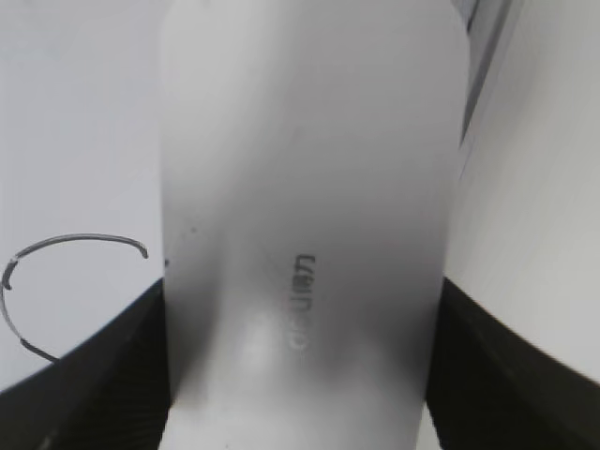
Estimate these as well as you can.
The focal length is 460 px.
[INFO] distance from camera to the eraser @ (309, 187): 100 millimetres.
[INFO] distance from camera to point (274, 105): 97 millimetres.
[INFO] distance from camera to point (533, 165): 209 millimetres.
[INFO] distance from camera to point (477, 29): 194 millimetres.
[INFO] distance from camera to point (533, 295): 224 millimetres.
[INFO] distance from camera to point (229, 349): 107 millimetres.
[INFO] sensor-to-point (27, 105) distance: 205 millimetres.
